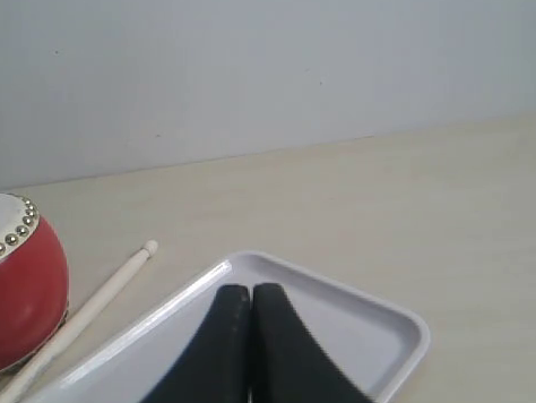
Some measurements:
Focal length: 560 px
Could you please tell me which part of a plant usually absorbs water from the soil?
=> The roots
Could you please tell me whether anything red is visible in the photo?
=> Yes, a rounded red object is partly visible at the left edge.
After going 0.13 metres forward, am I still short of the tray at x=383, y=343? True or false?
=> True.
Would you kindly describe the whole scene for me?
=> A pale, shallow tray lies in front of the camera, with dark gripper fingers reaching over it from the bottom edge. To its left are a light-coloured stick and part of a red drum-like object with metallic studs around its rim. A plain pale wall rises in the background.
What move in the plane at right angles to the fingers makes the tool tip face the drumstick at x=68, y=336 head-on, in m?
=> Left: 0.137 metres, then down: 0.201 metres.
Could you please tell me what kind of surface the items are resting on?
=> A plain beige surface
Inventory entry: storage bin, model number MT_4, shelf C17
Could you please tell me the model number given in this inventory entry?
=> MT_4
